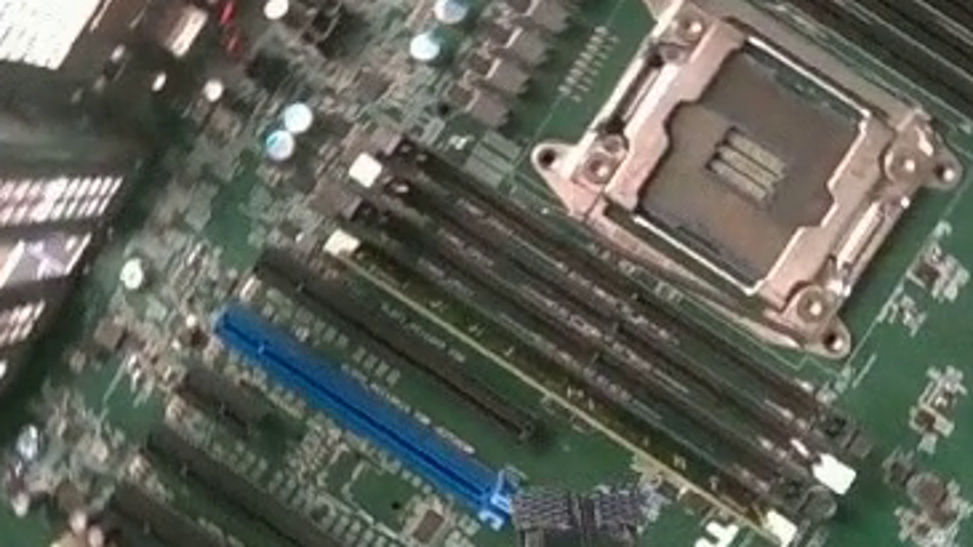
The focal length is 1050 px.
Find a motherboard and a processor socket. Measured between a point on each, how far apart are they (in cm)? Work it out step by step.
Motherboard: at (619, 145), depth ≈ 29.5 cm
Processor socket: at (742, 164), depth ≈ 29.5 cm
Gap across the image ≈ 3.5 cm
Depth gap = 29.5 − 29.5 = 0.0 cm
Straight-line distance = √(gap across the image² + depth gap²) = √(3.5² + 0.0²) = 3.5 cm
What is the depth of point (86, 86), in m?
0.284
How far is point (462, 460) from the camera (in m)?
0.295
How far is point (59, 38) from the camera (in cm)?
26.0
